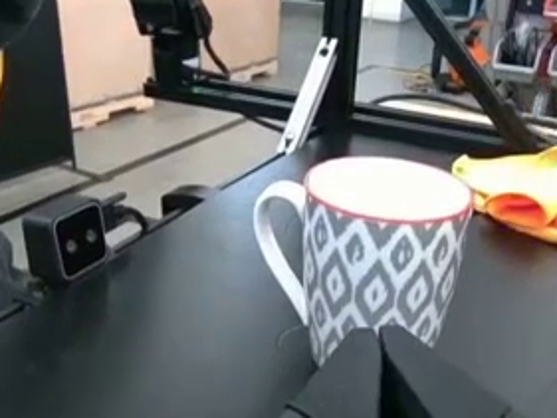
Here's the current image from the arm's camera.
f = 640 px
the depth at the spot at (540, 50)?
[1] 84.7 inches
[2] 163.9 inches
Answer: [1]
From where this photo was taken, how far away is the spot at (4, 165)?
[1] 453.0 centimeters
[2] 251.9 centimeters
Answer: [2]
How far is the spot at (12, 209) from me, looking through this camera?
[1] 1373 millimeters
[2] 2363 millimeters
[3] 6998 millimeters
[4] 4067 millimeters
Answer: [2]
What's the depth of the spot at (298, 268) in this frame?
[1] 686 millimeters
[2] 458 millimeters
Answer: [2]
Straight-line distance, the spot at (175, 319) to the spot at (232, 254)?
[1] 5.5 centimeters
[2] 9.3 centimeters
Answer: [2]
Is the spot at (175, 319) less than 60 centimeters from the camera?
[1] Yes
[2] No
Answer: [1]
